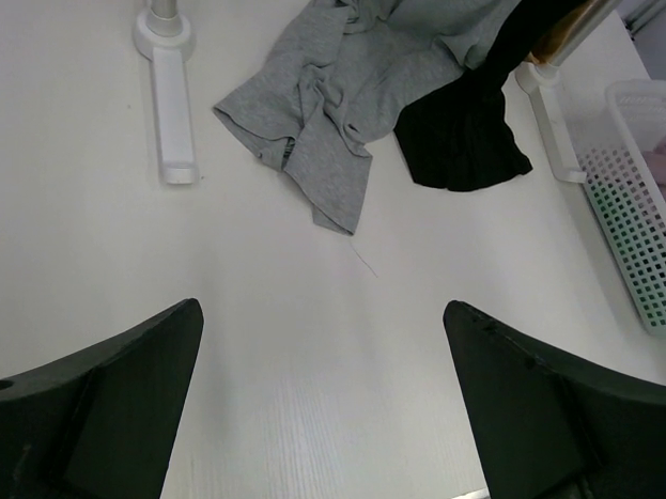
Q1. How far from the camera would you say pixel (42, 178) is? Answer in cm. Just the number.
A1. 37.7

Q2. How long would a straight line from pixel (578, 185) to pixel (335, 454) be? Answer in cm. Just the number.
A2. 49.3

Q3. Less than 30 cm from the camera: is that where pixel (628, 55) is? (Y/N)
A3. N

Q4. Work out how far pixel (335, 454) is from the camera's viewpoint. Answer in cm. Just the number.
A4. 36.7

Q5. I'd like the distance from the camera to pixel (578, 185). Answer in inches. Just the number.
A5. 23.1

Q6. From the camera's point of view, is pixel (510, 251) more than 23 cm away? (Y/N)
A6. Y

